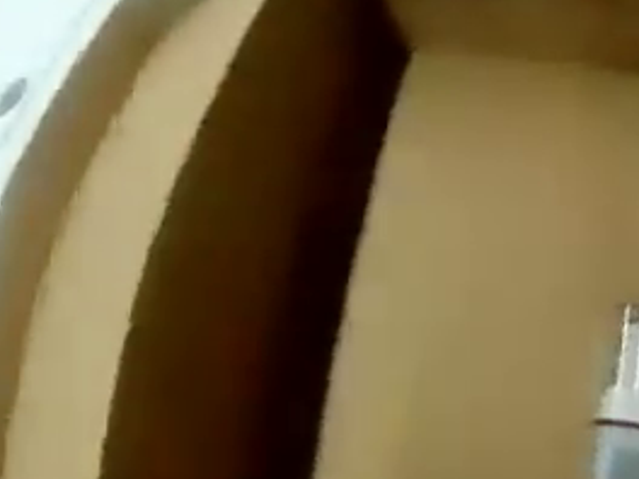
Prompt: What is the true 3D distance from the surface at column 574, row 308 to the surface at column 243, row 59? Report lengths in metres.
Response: ~0.145 m

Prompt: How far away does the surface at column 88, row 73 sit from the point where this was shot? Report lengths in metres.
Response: ~0.262 m

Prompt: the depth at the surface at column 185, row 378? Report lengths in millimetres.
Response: ~139 mm

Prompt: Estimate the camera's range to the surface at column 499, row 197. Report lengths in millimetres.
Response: ~197 mm

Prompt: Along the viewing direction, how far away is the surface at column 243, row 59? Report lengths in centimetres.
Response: ~15.3 cm

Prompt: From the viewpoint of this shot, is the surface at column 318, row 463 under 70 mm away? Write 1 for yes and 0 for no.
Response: 0

